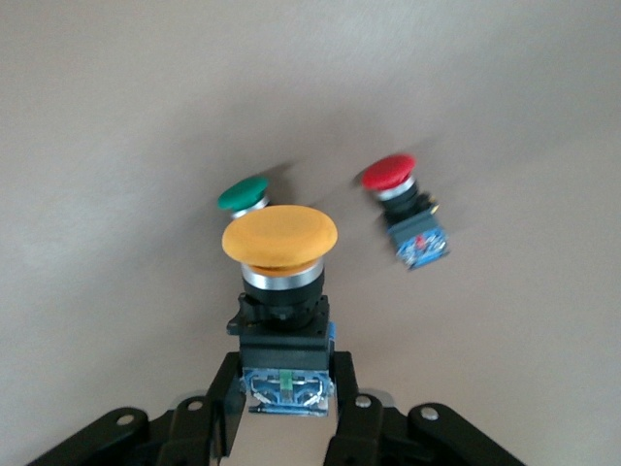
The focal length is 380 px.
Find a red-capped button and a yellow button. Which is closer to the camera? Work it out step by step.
Red-capped button: pixel (389, 172), depth ≈ 25.4 cm
Yellow button: pixel (277, 237), depth ≈ 12.6 cm
Compare the depths: 12.6 < 25.4
Closer: yellow button
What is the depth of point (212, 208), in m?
0.30
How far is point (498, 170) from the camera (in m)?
0.28
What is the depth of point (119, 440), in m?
0.10
